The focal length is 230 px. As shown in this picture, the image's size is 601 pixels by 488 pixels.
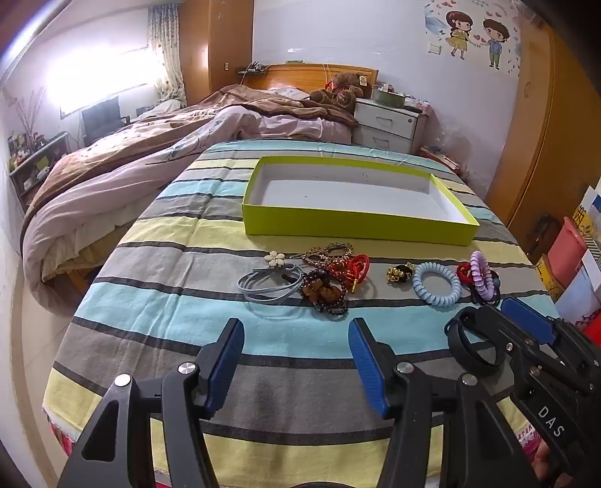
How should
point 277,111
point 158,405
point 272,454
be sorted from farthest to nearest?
point 277,111, point 272,454, point 158,405

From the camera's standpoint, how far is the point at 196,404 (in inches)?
2.37

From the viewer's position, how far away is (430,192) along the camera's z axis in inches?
12.92

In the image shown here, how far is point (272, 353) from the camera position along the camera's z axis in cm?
14.5

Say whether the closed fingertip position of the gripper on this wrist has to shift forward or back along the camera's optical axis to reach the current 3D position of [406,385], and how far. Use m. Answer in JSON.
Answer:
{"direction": "back", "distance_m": 0.065}

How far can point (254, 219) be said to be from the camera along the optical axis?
21.7cm

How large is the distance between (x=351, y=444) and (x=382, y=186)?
336 millimetres

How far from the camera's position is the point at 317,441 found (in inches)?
4.10

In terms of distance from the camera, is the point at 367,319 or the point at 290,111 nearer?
the point at 367,319

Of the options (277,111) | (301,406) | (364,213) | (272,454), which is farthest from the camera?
(277,111)

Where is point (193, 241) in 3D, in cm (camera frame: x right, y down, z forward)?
(-10.8, -2.2, 21.9)

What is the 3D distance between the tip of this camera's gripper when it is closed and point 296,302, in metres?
0.047

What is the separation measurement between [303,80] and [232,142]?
1.761 metres

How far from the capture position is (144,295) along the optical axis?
166mm

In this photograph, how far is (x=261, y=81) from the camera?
179.0cm

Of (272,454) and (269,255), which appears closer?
(272,454)

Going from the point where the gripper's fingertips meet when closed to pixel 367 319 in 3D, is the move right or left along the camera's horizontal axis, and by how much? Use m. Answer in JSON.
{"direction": "right", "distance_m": 0.054}

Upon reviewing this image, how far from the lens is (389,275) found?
7.69 inches

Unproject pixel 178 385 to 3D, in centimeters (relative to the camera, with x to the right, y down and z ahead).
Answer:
(-4.1, 4.2, 6.3)

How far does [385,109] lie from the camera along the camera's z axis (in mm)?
1048

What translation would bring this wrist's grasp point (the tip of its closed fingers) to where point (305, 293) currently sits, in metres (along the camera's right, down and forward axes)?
(0.005, -0.012, 0.037)

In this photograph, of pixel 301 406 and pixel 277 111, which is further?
pixel 277 111

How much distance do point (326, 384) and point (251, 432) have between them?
0.056 meters

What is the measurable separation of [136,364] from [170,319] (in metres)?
0.046

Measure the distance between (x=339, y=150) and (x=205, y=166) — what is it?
274mm

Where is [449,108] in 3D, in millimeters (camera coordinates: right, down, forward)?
(1067, -1091, 1093)

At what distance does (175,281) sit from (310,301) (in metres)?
0.118
